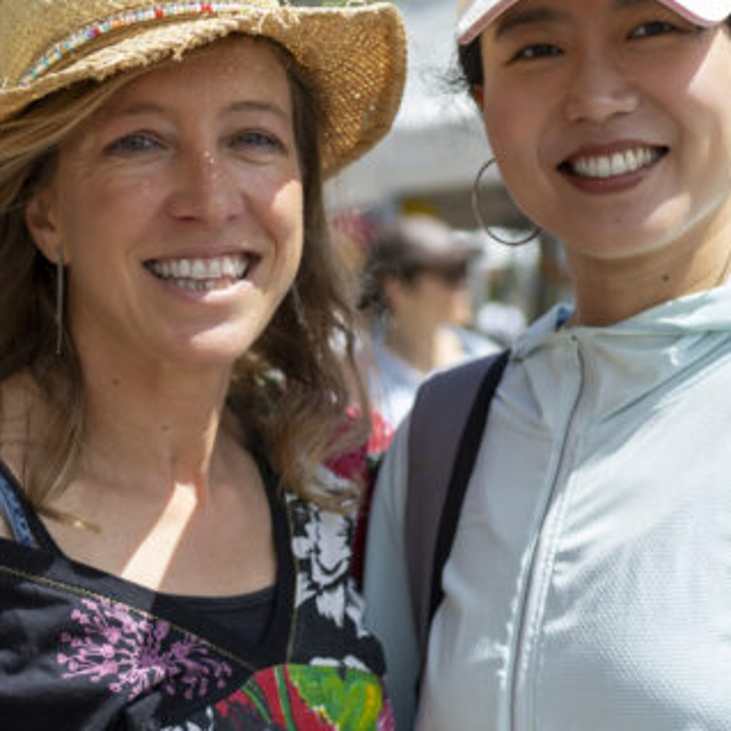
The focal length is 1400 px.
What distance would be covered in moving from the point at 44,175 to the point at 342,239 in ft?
2.59

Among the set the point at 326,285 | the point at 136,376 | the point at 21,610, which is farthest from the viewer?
the point at 326,285

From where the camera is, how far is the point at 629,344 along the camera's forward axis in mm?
1639

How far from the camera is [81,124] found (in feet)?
5.44

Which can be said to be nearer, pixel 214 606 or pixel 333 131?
pixel 214 606

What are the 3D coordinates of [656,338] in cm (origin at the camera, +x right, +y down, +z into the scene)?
(34, -3, 162)

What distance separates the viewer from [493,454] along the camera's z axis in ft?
5.71

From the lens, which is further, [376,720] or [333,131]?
[333,131]

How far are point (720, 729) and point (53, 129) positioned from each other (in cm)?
99

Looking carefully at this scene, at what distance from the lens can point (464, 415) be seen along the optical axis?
181 cm

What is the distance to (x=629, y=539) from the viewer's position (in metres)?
1.51

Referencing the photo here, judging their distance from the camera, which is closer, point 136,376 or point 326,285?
point 136,376

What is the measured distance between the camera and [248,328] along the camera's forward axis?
1706mm

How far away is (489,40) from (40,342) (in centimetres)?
69

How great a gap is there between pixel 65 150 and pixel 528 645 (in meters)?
0.79

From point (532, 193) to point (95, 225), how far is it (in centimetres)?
53

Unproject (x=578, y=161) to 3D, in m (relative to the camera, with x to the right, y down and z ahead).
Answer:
(0.25, -0.24, 1.66)

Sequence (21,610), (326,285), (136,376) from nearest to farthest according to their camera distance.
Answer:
1. (21,610)
2. (136,376)
3. (326,285)

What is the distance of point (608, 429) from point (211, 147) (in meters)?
0.57

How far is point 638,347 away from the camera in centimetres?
163

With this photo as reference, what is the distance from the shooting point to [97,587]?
5.01 feet

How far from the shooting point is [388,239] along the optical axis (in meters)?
5.84

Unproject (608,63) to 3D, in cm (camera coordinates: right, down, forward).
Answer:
(28, -35, 163)
